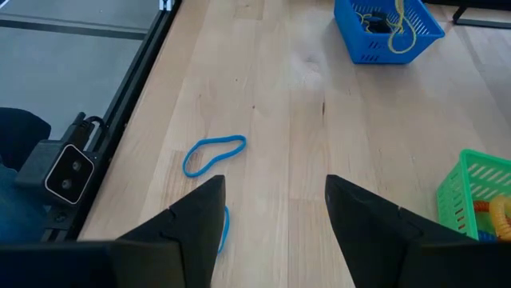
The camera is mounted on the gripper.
### Does 190 mm of forward motion overshoot the green basket at pixel 477,180, in terms of where the gripper's fingertips end up?
Yes.

### State whether the green basket at pixel 477,180 appears to the left or right of the gripper in the photo.
Right.

### From the camera's view, to reach the green basket at pixel 477,180, which way must the blue basket at pixel 368,44 travel horizontally?
Right.

### Determine whether the green basket at pixel 477,180 is down or up from the blue basket at pixel 368,44 in the image.
Down.

